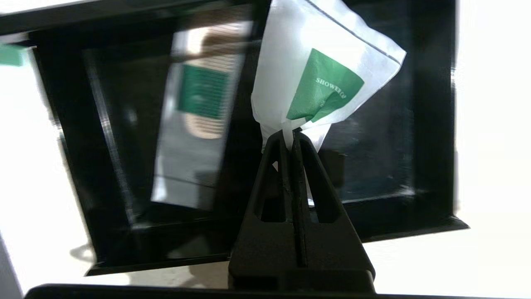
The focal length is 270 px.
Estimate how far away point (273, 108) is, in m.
0.114
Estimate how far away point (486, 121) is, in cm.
18.5
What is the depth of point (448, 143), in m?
0.142
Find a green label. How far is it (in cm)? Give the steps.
Pixel: (330, 84)
Opposite edges: (317, 120), (339, 63)
Span in the image = √((339 − 317)² + (120 − 63)²) = 61 px
Real span ≈ 2.4 cm
Distance from the camera = focal length × real span ÷ span in the image = 270 × 2.4 ÷ 61 = 10.6 cm
